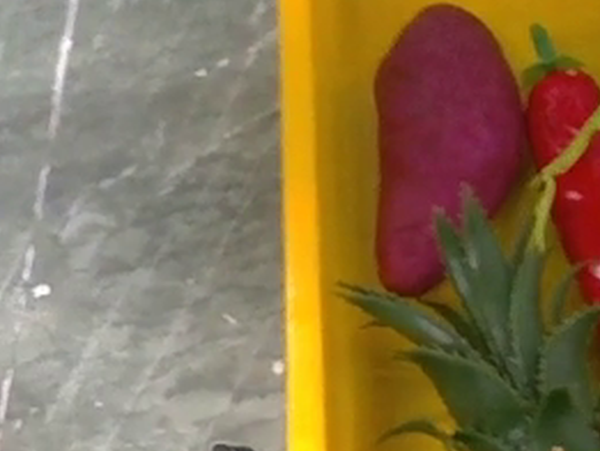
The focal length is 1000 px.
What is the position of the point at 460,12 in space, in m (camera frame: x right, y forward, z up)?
(0.056, 0.403, 0.077)

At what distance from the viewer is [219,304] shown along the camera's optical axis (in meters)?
0.414

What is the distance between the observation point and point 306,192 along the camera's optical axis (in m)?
0.358

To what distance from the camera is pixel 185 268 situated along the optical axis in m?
0.422

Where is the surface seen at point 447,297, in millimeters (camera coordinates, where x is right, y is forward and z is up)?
(52, 394, -28)

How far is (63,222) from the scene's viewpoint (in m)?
0.441

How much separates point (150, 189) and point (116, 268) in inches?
1.52

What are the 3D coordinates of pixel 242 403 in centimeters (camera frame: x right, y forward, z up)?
(-2.3, 39.4, -7.0)

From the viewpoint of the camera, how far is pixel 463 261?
13.69 inches

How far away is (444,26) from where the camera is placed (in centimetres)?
39.7

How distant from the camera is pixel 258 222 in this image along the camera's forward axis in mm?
427

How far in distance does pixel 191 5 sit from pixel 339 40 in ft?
0.273

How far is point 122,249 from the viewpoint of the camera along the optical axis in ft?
1.414

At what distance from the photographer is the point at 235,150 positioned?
1.454ft
